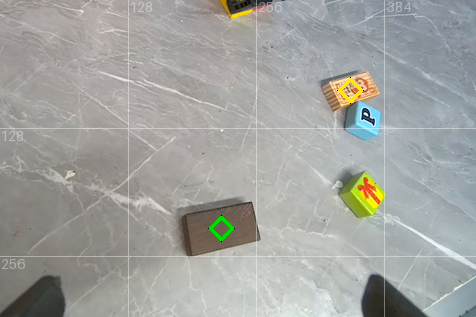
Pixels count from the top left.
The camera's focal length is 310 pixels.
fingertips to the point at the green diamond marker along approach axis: 5 in
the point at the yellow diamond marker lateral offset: right 6 in
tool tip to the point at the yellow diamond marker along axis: 10 in
